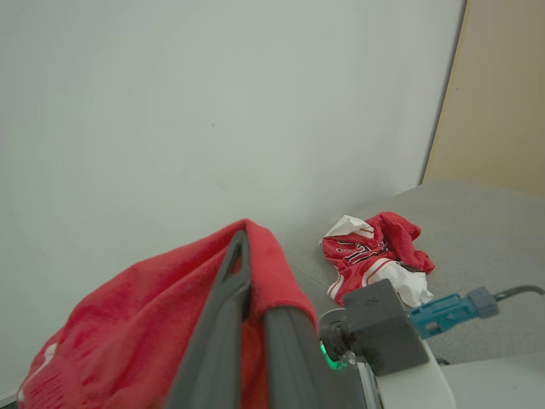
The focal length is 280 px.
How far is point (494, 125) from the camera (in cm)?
121.1
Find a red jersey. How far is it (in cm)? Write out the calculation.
Pixel: (372, 255)
Edges: (324, 256), (431, 260)
Span in the image = sqrt((431 - 324)**2 + (260 - 256)**2) = 107 px
True span ~ 20.0 cm
Distance = focal length * true span / span in the image = 280 * 20.0 / 107 = 52.3 cm
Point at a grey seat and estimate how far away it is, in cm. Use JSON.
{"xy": [494, 227], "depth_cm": 66.7}
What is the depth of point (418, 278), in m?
0.48
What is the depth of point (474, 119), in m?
1.26
